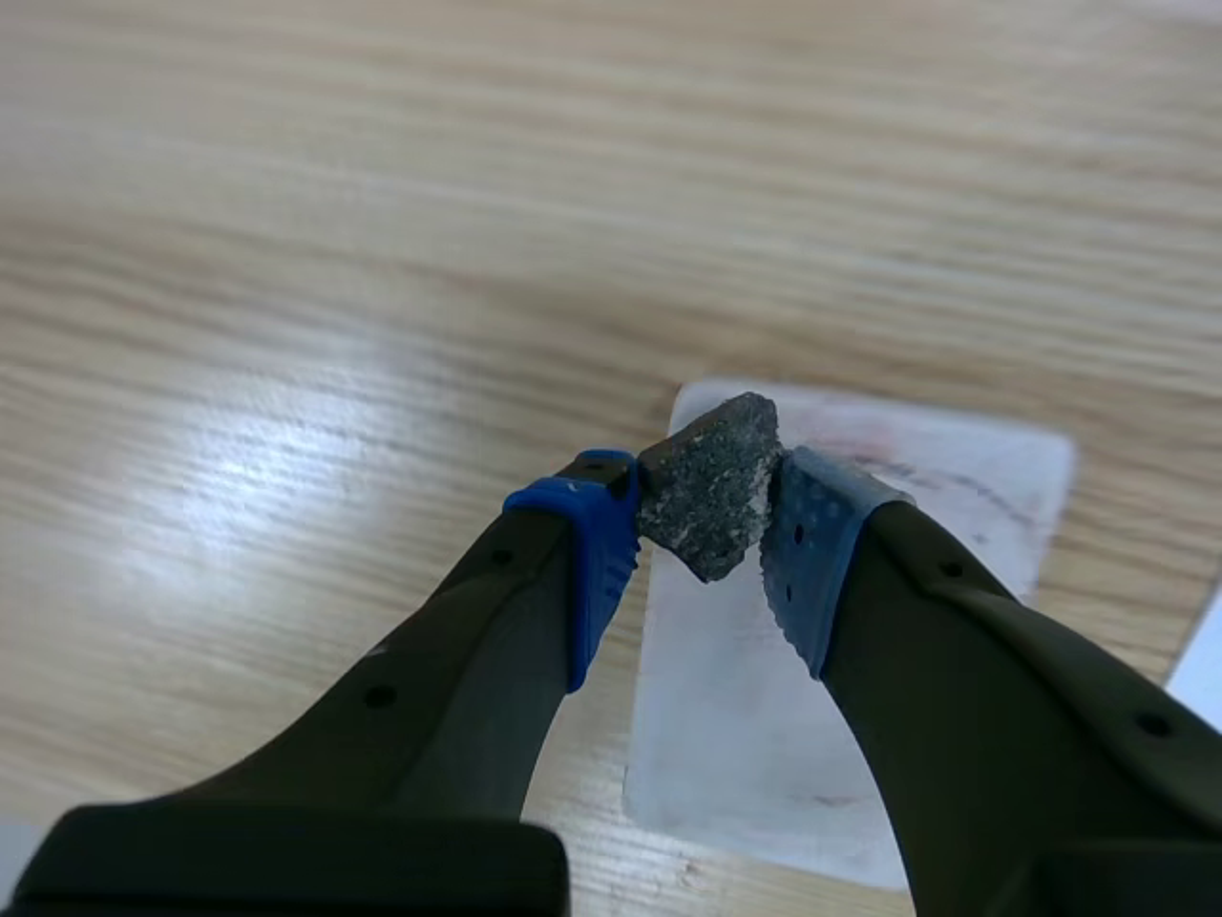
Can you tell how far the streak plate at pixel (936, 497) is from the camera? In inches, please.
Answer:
5.2 in
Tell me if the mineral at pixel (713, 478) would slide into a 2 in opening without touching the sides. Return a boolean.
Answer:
true
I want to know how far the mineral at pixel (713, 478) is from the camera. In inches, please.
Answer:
5.1 in
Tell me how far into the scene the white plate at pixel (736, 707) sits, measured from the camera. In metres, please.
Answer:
0.151 m
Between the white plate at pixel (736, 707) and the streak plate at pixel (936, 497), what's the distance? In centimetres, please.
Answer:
5.7 cm
